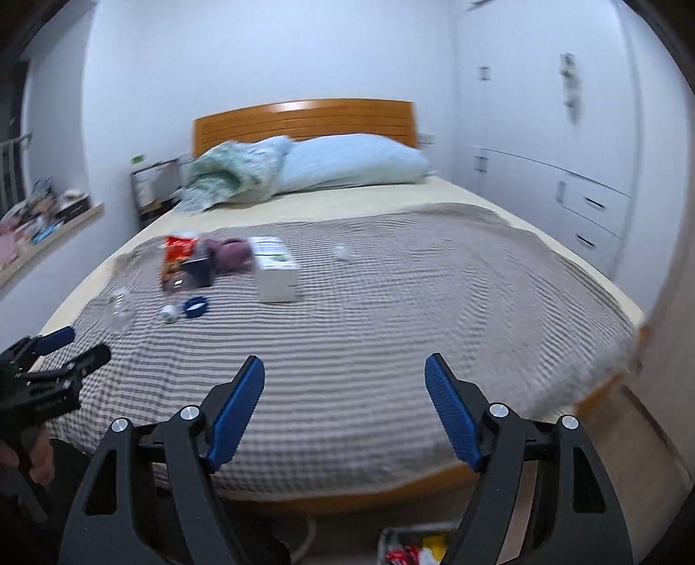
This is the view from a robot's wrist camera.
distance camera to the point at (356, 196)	47 in
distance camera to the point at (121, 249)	32 in
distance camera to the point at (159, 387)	11 in
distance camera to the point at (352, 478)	10 in
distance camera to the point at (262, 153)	44 in
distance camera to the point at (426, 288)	20 in
